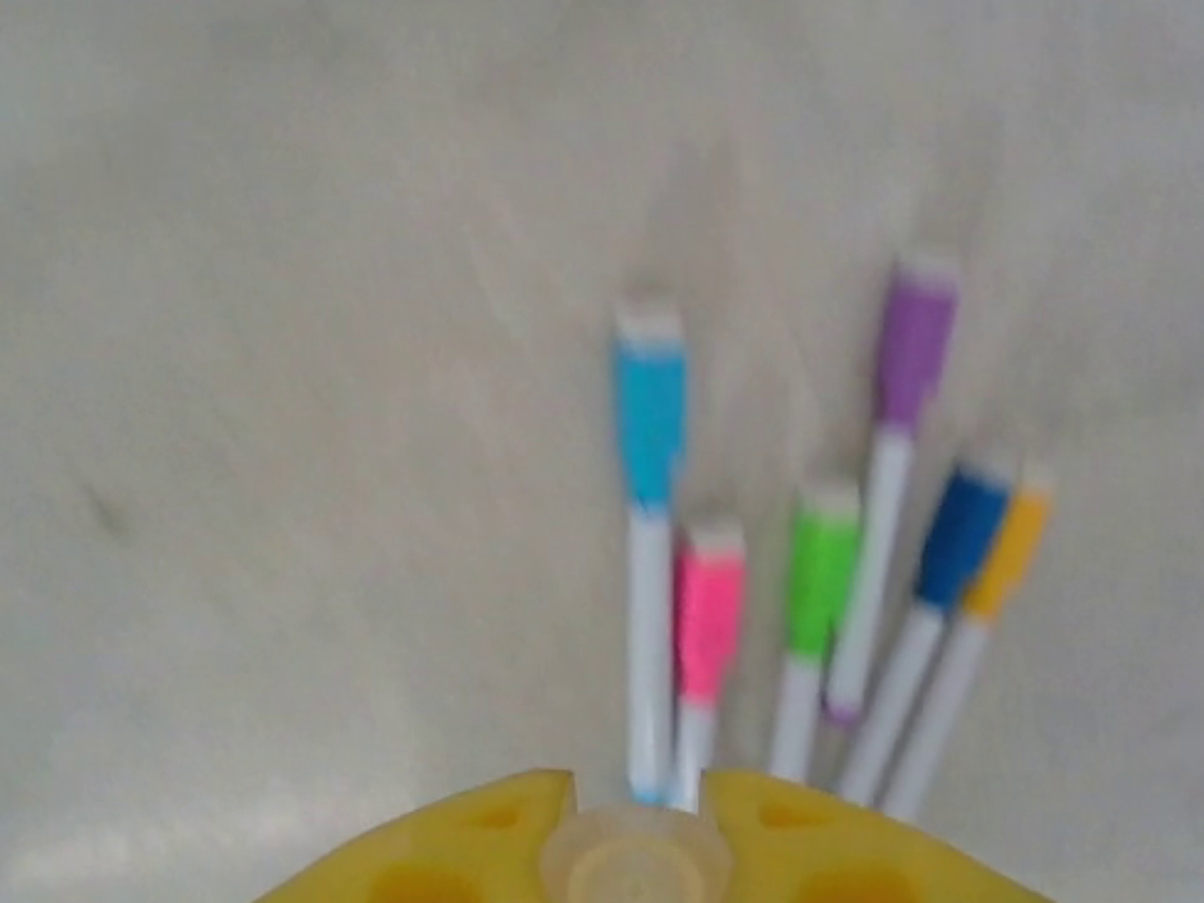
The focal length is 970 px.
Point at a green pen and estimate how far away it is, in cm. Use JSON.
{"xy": [825, 548], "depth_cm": 21.8}
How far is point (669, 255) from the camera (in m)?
0.200
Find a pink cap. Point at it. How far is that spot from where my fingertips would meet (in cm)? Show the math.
Where the fingertips would meet: pixel (640, 826), depth ≈ 9.3 cm
Pink cap: pixel (709, 578), depth ≈ 21.0 cm
Ahead = object depth - fingertip depth = 21.0 - 9.3 = 11.7 cm
Right of the fingertips ≈ 1.6 cm
Down from the fingertips ≈ -1.0 cm
Straight-line distance = sqrt(ahead^2 + right^2 + down^2) = sqrt(11.7^2 + 1.6^2 + (-1.0)^2) = 11.9 cm
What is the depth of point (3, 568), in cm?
16.8
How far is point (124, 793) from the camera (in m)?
0.185
